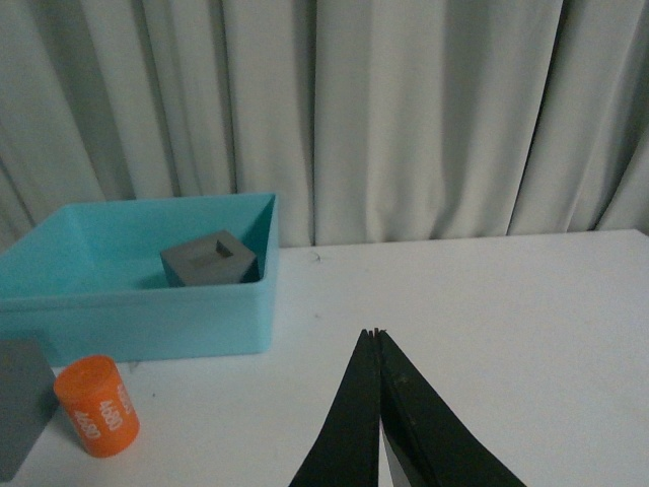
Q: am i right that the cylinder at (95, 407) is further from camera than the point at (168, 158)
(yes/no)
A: No.
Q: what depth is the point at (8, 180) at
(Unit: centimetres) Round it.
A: The camera is 59 centimetres from the point at (8, 180).
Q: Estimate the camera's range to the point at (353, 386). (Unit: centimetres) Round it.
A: The camera is 8 centimetres from the point at (353, 386).
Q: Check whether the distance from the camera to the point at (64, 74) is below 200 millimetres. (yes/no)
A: No.
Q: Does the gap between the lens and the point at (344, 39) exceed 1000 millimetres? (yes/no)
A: No.
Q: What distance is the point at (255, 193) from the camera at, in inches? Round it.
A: Roughly 24 inches.
